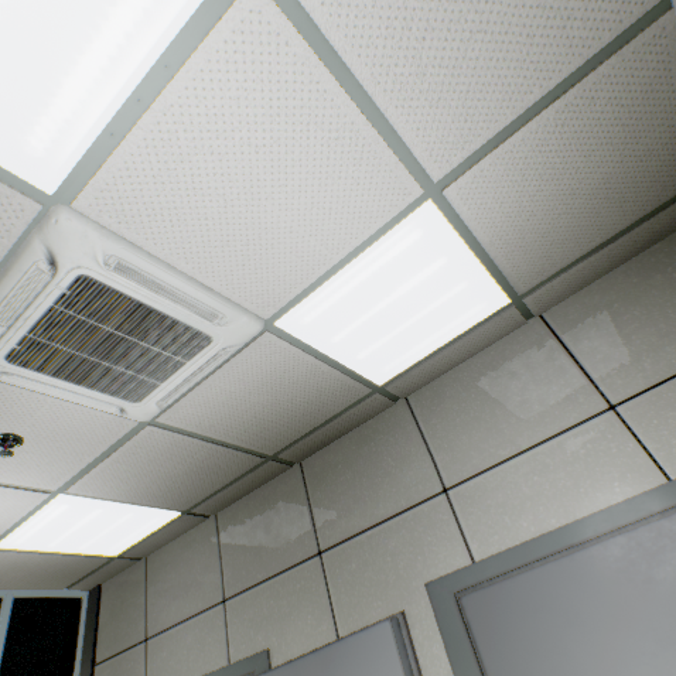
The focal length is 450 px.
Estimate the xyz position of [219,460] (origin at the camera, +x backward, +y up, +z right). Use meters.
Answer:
(-3.16, -0.86, -0.83)

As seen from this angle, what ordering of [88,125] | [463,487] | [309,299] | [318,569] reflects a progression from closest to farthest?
1. [88,125]
2. [309,299]
3. [463,487]
4. [318,569]

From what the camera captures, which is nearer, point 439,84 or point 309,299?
point 439,84

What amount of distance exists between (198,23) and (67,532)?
3.63 metres

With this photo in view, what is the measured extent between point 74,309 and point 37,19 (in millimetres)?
1007

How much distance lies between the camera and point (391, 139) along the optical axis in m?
1.70

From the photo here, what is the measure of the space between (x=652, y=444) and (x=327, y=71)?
214cm

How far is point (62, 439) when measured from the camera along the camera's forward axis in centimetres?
258

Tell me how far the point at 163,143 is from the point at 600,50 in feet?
5.12

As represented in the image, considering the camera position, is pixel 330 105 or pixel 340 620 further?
pixel 340 620

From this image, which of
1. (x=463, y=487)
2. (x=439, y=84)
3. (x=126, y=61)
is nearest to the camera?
(x=126, y=61)

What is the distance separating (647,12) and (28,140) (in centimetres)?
208

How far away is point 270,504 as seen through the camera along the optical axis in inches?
137

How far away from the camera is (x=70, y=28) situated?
4.08 feet

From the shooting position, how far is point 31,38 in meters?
1.24

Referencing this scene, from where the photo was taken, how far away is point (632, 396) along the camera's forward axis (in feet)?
7.38

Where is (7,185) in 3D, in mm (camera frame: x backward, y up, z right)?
(-1505, 497, -1084)

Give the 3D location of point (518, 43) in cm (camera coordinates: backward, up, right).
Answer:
(-153, 98, 60)

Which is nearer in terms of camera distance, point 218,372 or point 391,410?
point 218,372

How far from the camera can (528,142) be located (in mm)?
1822

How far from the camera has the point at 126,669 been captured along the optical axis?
3760mm

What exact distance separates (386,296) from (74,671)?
4.57 meters

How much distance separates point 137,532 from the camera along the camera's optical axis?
3.76 metres
